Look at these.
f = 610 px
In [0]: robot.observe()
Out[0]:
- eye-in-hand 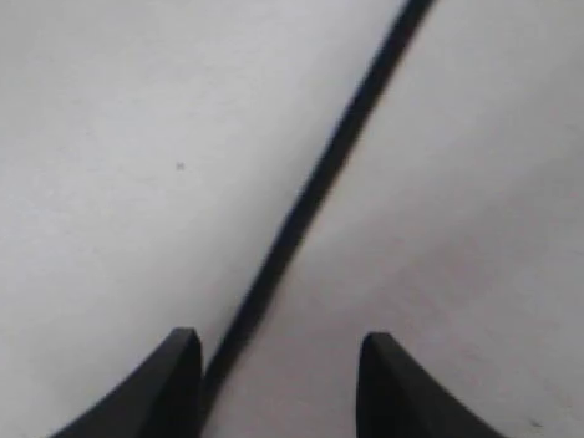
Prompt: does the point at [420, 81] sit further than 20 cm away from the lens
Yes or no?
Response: No

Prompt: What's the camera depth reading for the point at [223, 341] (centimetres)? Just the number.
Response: 17.7

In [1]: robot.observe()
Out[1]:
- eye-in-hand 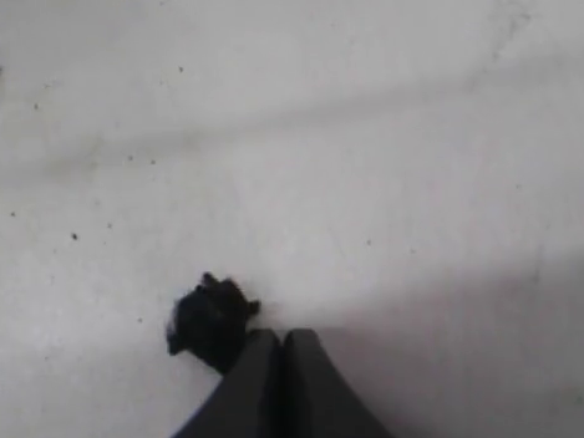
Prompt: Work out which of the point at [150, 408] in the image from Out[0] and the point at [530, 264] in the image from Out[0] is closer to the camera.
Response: point at [150, 408] in the image from Out[0]

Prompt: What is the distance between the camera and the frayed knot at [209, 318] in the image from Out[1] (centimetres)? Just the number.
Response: 12.3

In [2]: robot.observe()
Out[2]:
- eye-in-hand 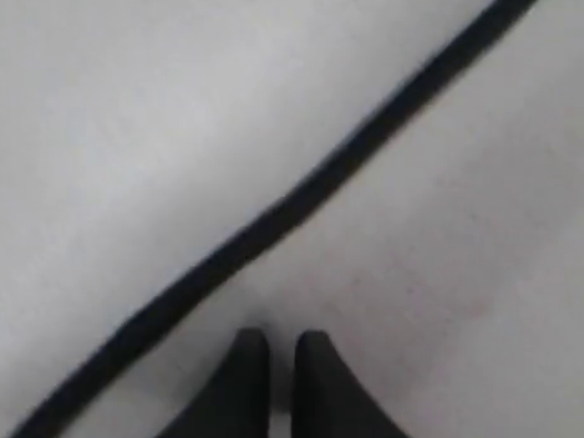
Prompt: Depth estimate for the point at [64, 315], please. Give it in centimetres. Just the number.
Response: 12.2

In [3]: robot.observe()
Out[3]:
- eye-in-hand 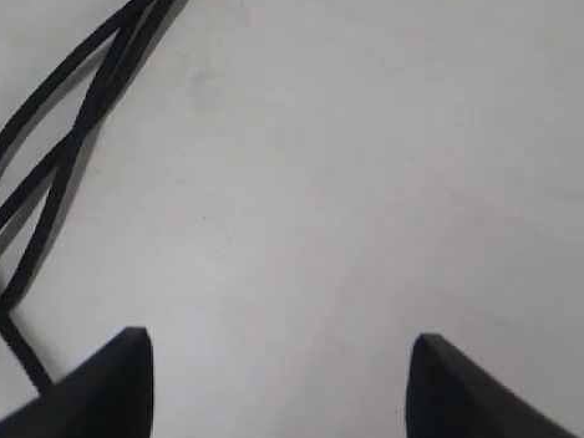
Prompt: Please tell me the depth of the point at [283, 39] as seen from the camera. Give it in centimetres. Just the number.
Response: 28.4

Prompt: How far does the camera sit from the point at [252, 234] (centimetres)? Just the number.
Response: 25.9

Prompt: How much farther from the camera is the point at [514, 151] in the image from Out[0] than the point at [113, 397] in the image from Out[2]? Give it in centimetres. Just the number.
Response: 4.9

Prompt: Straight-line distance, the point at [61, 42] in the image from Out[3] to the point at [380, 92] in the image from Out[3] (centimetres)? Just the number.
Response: 15.0

